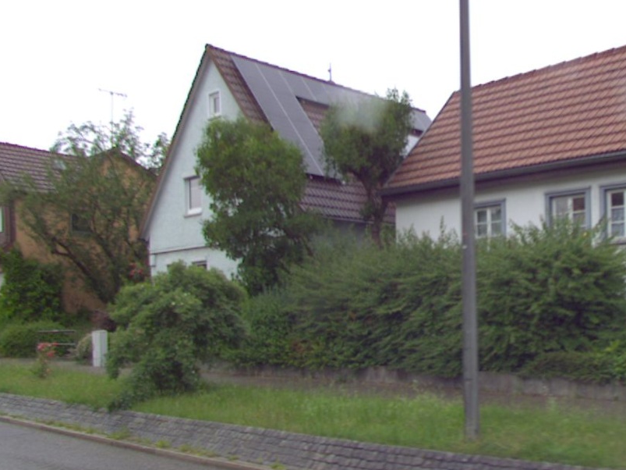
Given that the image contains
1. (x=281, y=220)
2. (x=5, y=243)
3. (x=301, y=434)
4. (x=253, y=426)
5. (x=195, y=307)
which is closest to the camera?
(x=301, y=434)

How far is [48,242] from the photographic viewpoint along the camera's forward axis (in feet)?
102

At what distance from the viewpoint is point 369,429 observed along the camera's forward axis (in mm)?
8336

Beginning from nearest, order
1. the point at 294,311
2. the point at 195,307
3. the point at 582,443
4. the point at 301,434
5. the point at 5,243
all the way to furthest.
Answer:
the point at 582,443 → the point at 301,434 → the point at 195,307 → the point at 294,311 → the point at 5,243

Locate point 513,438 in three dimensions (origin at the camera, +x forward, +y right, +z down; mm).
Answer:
(7161, 1917, 1888)

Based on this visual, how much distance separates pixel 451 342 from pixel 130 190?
21455 millimetres

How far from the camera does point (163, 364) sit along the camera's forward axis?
11925 millimetres

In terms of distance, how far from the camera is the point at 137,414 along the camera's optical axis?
10921 mm

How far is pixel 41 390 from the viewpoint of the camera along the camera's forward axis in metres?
14.5

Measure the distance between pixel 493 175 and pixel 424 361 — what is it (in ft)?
14.4

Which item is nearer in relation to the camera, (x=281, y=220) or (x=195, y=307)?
(x=195, y=307)

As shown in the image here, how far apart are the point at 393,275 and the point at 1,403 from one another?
723 centimetres

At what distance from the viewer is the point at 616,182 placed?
538 inches

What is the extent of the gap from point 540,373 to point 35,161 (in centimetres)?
3036

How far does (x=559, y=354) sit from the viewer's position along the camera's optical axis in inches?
443

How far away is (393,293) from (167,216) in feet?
41.6

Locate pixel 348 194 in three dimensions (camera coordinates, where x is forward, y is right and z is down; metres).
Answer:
(21.83, 1.04, -1.08)

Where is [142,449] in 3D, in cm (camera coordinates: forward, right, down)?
(981, -208, 258)

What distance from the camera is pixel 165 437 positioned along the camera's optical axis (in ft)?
32.2

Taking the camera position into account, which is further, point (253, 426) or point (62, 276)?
point (62, 276)

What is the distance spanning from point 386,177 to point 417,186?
1753 millimetres

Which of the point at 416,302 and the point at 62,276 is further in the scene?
the point at 62,276

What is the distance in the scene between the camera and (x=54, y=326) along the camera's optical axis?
1214 inches
